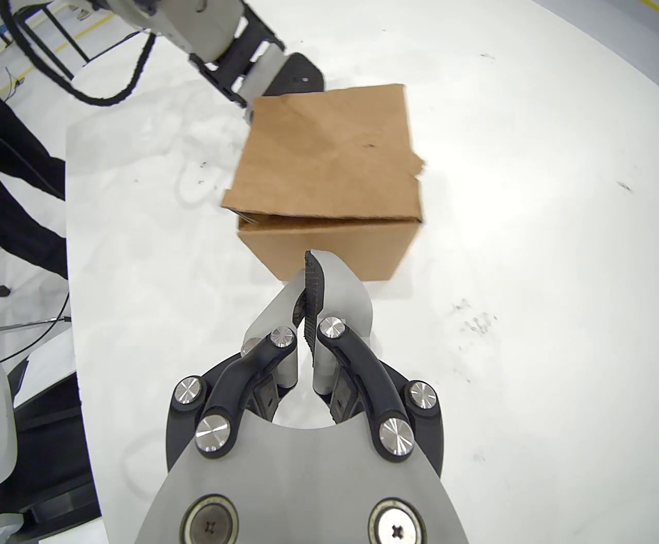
(1) How far off is the carton at pixel (x=330, y=166) from whoever took this picture (centimeters)? Roughly is fine. Leave out the unit.
Solution: 11
(2) What's the 3D distance the spot at (x=100, y=395) to the carton at pixel (x=330, y=166) (centimeters)? Roughly is fine. Leave out the unit.
Solution: 23
(3) Which is further off, the spot at (x=252, y=12) or the spot at (x=76, y=438)?
Solution: spot at (x=76, y=438)
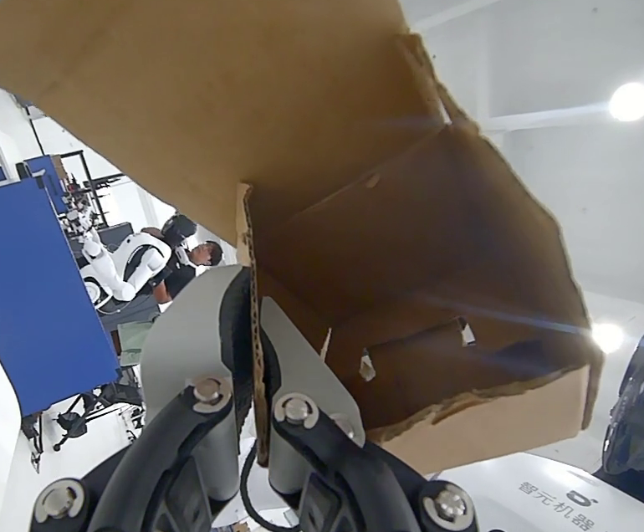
(4) How far off is the carton at pixel (x=317, y=189) from whoever took this picture (centimeters)? Roughly is fine. Leave out the unit.
Solution: 15
(5) What's the 3D distance the carton at pixel (x=317, y=189) to the spot at (x=176, y=262) (centimeters)? Roughly is fine. Leave out the unit.
Solution: 246
(6) Which is further off, the spot at (x=629, y=95) or the spot at (x=473, y=41)?
Solution: spot at (x=473, y=41)
